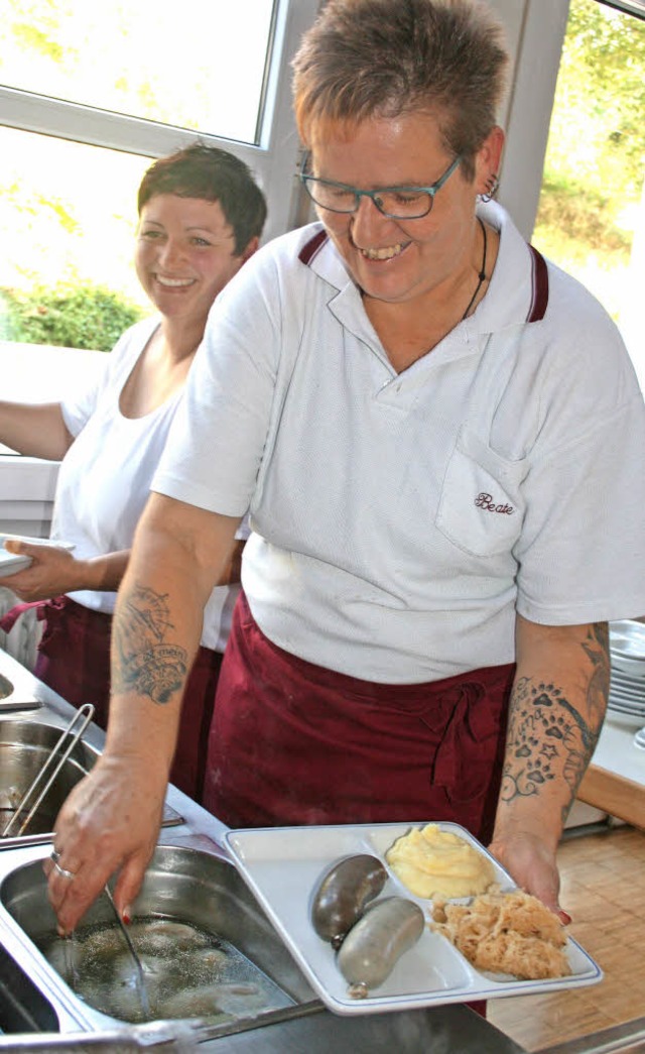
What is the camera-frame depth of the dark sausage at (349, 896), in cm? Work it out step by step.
Opposite edges: (375, 857), (316, 933)
True span across the line of sight ≈ 8.3 cm
Span in pixels = √((375 − 316)² + (933 − 857)²) = 96 px
Focal length ≈ 1130 px
Depth = focal length × true span / span in pixels = 1130 × 8.3 / 96 = 97.7 cm
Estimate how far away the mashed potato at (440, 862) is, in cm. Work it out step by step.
Opposite edges: (387, 865), (492, 865)
True span across the line of sight ≈ 9.8 cm
Span in pixels = 492 − 387 = 105 px
Depth = focal length × true span / span in pixels = 1130 × 9.8 / 105 = 105.5 cm
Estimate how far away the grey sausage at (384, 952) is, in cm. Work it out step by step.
Opposite edges: (419, 906), (349, 994)
True span across the line of sight ≈ 8.9 cm
Span in pixels = √((419 − 349)² + (994 − 906)²) = 112 px
Depth = focal length × true span / span in pixels = 1130 × 8.9 / 112 = 89.8 cm
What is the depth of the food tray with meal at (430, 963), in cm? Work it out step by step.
Opposite edges: (225, 840), (601, 979)
True span across the line of sight ≈ 34.1 cm
Span in pixels = √((601 − 225)² + (979 − 840)²) = 401 px
Depth = focal length × true span / span in pixels = 1130 × 34.1 / 401 = 96.1 cm
